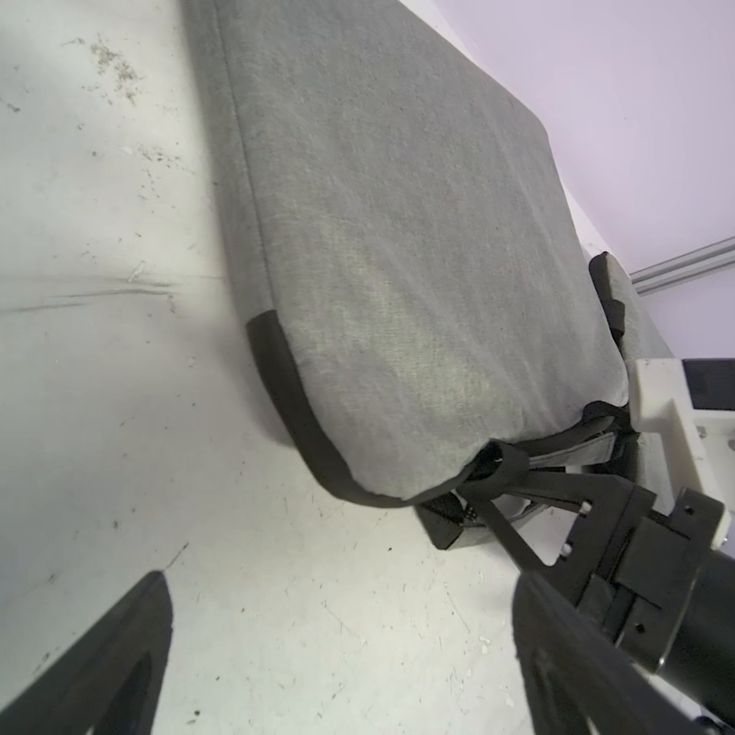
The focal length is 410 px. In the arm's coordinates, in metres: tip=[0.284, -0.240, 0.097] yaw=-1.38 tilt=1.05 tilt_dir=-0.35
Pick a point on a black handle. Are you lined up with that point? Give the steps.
Black handle: at (498, 463)
Where the gripper would land if lowered vertically: (206, 574)
Error right in the picture ≈ 0.127 m
Error up in the picture ≈ 0.043 m
Picture right, in the arm's axes = (cos(yaw), sin(yaw)) = (cos(-1.38), sin(-1.38)) = (0.190, -0.982)
Picture up, in the arm's axes = (-sin(yaw), cos(yaw)) = (0.982, 0.190)
Move = error right · picture right + error up · picture up = 0.127 · (0.190, -0.982) + 0.043 · (0.982, 0.190) = (0.066, -0.117) m
Target = tip + move = (0.284, -0.240) + (0.066, -0.117) = (0.350, -0.357) m
Distance to move = √(0.066² + (-0.117)²) = 0.134 m
Lined up (within 0.02 m)? 0.134 ≥ 0.02, so no
